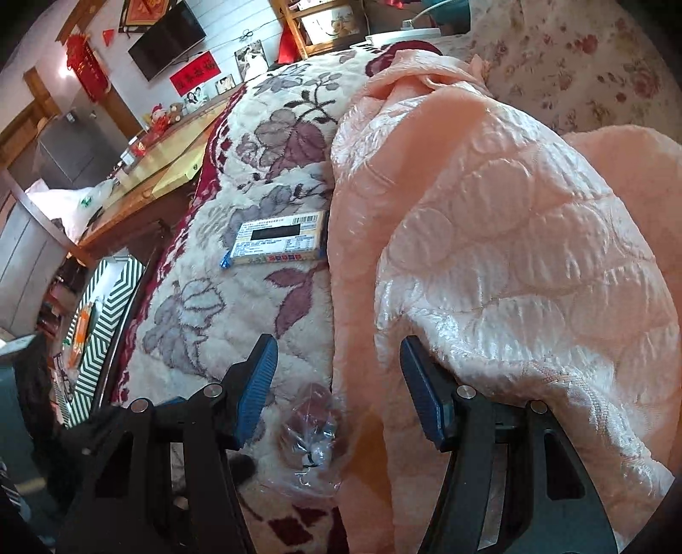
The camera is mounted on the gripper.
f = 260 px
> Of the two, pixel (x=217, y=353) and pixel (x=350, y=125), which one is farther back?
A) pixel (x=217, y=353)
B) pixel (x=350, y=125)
B
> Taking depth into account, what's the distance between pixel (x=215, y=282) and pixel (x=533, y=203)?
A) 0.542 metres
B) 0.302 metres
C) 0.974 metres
B
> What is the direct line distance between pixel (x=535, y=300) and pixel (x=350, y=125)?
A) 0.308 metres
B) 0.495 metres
A
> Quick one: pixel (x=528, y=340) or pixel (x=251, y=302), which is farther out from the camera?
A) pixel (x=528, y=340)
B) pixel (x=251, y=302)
B
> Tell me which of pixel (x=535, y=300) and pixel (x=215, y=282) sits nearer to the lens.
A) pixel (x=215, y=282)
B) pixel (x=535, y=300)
B
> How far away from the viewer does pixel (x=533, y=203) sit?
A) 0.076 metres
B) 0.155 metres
A
